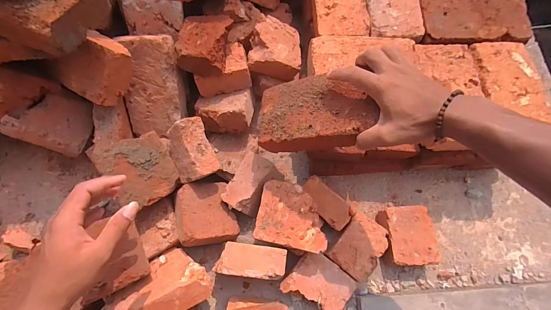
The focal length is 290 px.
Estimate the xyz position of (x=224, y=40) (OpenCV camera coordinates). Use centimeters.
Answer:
(-9.2, -20.6, 52.0)

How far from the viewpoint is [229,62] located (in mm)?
540

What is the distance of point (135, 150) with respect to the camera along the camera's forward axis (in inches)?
18.39

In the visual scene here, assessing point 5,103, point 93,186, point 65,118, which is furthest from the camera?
point 65,118

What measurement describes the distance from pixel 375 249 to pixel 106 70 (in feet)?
1.765

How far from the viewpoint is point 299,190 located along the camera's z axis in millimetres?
491

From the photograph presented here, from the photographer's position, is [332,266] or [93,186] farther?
[332,266]

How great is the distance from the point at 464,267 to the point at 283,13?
2.107 ft

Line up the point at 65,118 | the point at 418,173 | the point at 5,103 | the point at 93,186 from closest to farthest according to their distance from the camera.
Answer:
the point at 93,186, the point at 5,103, the point at 65,118, the point at 418,173

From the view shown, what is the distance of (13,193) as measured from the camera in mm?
567

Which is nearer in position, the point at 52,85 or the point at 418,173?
the point at 52,85

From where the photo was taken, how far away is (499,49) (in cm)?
53.9

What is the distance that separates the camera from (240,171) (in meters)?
0.520

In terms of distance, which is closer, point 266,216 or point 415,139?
point 415,139

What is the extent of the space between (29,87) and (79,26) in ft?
0.648

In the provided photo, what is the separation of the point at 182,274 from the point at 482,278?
546 mm

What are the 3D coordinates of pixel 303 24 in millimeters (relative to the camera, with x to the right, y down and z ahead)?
(64, -304, 673)

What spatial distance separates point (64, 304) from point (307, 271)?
1.137 ft

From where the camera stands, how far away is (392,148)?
1.725 feet

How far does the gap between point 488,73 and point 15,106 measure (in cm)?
80.4

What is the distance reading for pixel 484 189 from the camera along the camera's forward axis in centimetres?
60.8

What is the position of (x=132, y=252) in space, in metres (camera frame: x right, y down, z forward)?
(-0.221, 0.151, 0.443)

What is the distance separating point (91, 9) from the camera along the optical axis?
370mm
